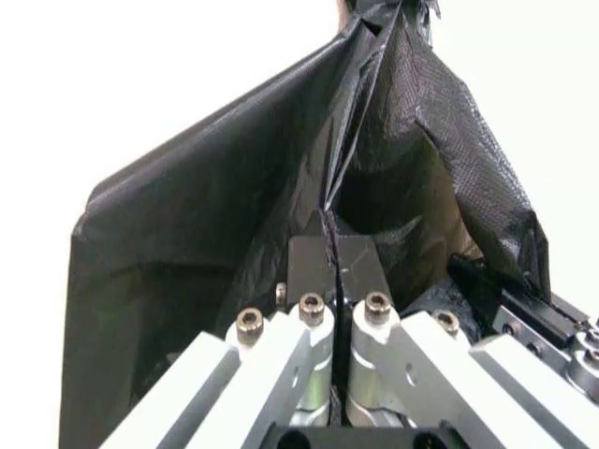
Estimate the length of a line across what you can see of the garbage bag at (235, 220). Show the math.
True size ≈ 18.9 cm
Opposite edges: (70, 275), (493, 135)
Size in pixels = sqrt((493 - 70)^2 + (275 - 135)^2) = 446 px
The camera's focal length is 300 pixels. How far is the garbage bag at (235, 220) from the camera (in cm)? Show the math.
Distance = focal length * true size / size in pixels = 300 * 18.9 / 446 = 12.7 cm
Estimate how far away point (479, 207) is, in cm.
11.1
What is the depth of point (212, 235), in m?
0.17
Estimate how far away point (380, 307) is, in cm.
7.6
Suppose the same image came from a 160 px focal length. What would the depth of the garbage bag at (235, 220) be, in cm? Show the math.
Distance = focal length * true size / size in pixels = 160 * 18.9 / 446 = 6.8 cm
